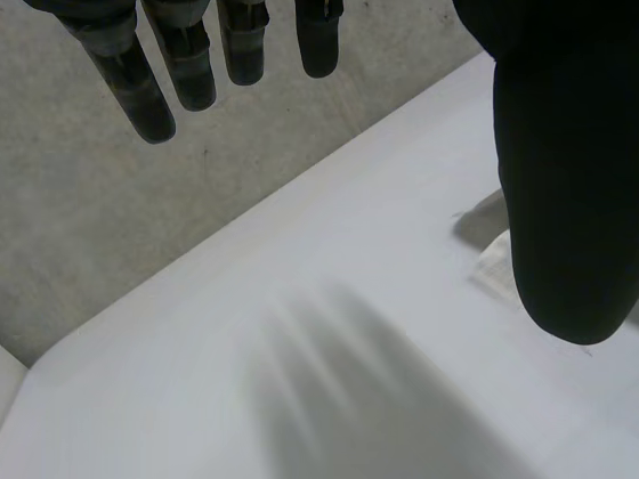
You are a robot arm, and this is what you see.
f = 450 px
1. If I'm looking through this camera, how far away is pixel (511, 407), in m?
approx. 0.225 metres
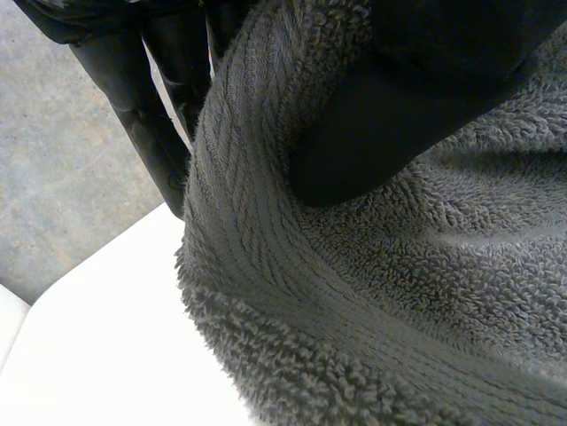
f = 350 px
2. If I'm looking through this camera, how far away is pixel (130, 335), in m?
approx. 0.362 metres
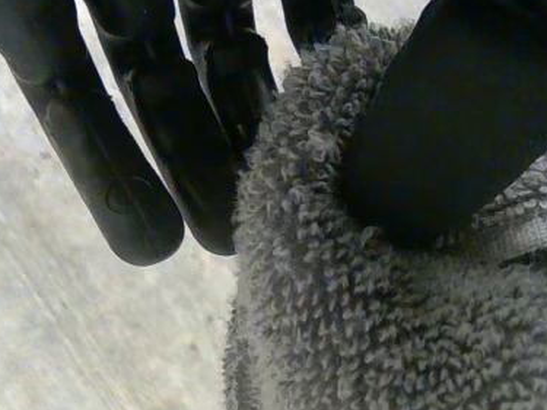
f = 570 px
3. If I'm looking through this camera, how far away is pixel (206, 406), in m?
approx. 0.667 metres
